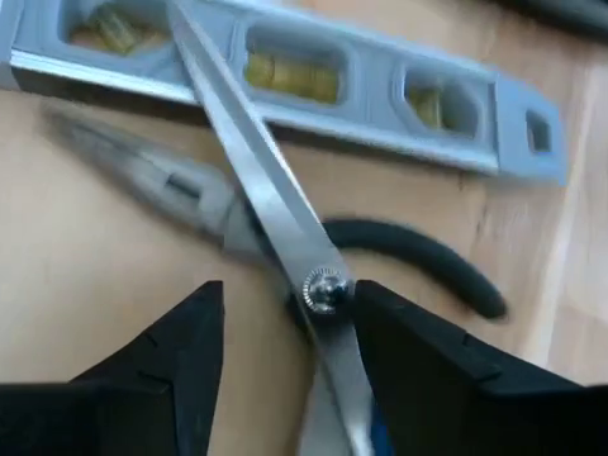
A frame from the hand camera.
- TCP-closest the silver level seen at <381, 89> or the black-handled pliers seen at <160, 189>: The black-handled pliers
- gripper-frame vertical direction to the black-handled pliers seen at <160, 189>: Up
